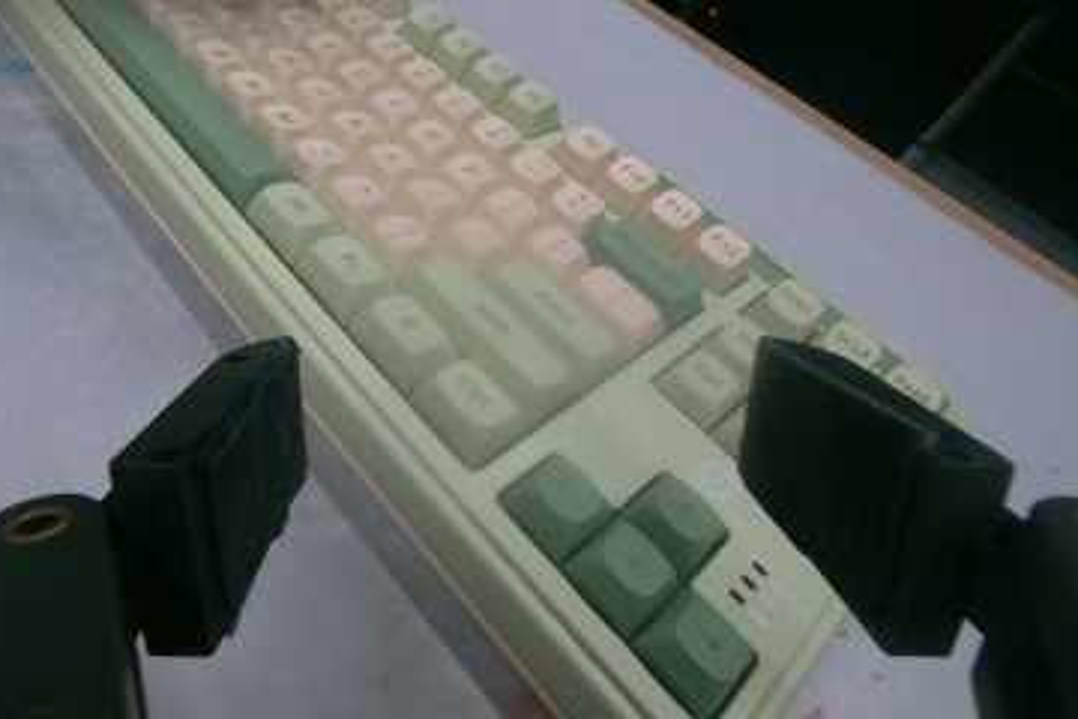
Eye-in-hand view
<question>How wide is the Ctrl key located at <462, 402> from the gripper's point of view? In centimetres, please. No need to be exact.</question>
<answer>2 centimetres</answer>
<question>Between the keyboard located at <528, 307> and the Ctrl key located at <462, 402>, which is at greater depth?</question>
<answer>The keyboard</answer>
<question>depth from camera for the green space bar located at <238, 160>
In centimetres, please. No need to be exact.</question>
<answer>17 centimetres</answer>
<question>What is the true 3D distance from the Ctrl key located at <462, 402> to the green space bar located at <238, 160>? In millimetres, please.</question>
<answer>93 millimetres</answer>
